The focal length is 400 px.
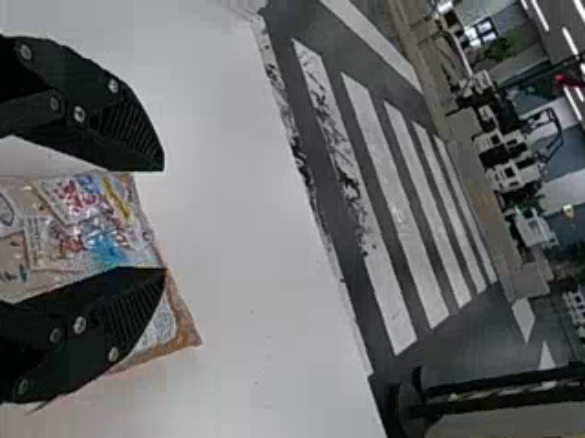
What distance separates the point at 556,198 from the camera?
1216.0 centimetres

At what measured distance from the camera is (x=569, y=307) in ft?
39.825

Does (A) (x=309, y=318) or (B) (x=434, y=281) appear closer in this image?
(A) (x=309, y=318)

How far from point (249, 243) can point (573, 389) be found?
1.941 metres

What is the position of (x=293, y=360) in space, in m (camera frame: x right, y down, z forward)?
(0.001, 0.170, 0.475)

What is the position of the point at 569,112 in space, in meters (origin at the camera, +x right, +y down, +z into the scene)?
(8.302, -3.210, 11.769)

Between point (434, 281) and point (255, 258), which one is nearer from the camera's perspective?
point (255, 258)

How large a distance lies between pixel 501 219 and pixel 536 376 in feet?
18.304

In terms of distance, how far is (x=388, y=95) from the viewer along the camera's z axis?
4.452 m

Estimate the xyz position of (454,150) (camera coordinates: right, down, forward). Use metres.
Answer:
(2.666, -1.131, 6.517)

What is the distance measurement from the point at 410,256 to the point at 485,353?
1552 mm

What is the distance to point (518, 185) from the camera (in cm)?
826.2

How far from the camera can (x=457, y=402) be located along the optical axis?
6.639 ft

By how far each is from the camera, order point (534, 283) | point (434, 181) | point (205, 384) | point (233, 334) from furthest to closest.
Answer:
point (534, 283)
point (434, 181)
point (233, 334)
point (205, 384)

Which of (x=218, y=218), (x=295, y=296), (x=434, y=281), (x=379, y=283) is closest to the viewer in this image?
(x=218, y=218)

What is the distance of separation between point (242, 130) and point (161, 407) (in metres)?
0.368

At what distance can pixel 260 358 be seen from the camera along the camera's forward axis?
0.433 meters

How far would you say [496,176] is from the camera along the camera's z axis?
8279 mm

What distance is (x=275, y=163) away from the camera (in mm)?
599

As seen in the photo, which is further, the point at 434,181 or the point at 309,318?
the point at 434,181

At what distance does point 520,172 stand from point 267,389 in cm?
938.6

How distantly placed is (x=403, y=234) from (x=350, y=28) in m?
2.397

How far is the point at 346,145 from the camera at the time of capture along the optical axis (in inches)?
115.03
